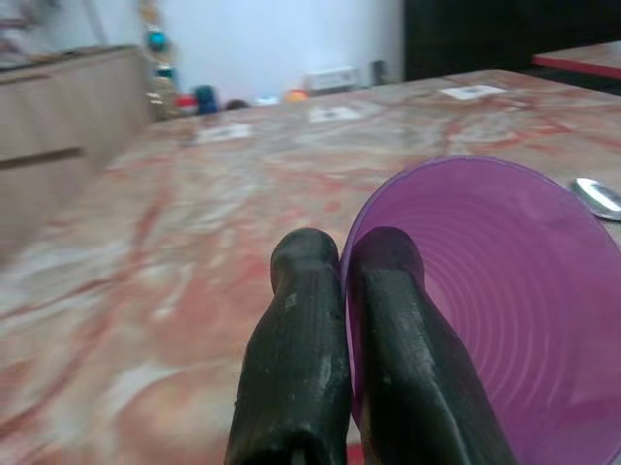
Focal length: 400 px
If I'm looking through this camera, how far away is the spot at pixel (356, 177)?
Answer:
484 mm.
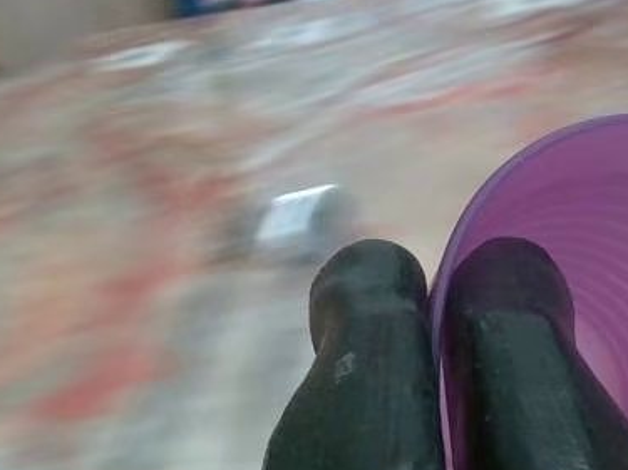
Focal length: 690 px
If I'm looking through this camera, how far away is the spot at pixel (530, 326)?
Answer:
73 mm.
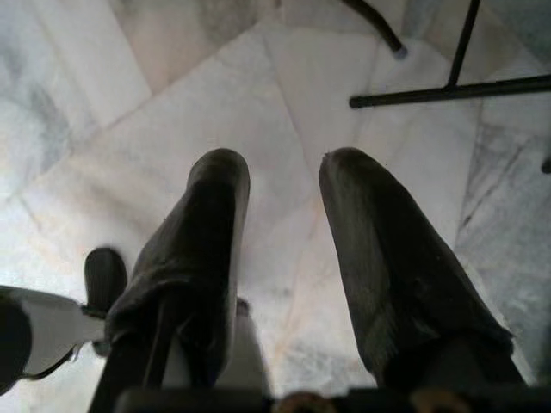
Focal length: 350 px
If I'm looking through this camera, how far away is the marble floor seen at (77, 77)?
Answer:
638 mm.
